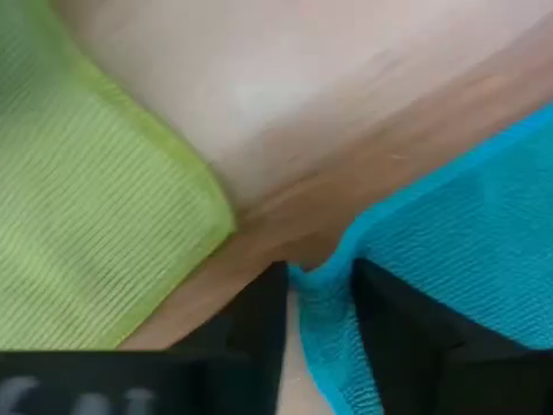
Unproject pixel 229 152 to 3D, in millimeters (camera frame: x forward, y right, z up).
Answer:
(103, -13, 15)

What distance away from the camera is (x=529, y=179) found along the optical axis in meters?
0.100

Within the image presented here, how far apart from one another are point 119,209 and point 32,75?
0.127 ft

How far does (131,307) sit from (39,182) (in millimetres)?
42

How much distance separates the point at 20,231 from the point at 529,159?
0.140 m

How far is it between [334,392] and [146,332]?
5.9cm

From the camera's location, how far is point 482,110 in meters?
0.098

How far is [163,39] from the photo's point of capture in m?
0.098

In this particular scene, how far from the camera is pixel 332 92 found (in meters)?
0.099

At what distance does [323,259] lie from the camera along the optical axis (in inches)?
4.19

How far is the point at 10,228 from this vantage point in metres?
0.102

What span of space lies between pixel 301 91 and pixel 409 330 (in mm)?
65

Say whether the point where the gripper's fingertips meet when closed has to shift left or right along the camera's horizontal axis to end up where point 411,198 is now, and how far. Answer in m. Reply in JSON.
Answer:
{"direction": "right", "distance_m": 0.025}

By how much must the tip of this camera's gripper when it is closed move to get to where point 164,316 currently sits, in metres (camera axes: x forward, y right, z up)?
(0.002, -0.046, -0.012)

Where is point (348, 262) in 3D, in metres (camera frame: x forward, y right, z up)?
(0.105, 0.020, -0.015)

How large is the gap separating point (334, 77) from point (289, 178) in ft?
0.095

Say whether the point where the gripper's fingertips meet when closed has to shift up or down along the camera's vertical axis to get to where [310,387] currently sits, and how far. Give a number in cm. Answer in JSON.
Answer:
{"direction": "down", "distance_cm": 3.5}

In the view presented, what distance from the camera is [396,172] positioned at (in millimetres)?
102

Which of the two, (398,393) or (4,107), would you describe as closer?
(398,393)

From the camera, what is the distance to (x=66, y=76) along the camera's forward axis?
9.4cm

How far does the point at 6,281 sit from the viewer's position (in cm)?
10.5

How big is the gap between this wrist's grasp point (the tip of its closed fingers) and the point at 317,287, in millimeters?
5

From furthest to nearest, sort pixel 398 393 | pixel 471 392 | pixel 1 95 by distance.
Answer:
pixel 1 95 → pixel 398 393 → pixel 471 392

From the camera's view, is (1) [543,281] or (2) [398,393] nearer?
(2) [398,393]

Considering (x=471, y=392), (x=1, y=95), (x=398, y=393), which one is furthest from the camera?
(x=1, y=95)

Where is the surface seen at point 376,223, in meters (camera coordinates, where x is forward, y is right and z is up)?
(0.103, 0.028, -0.004)
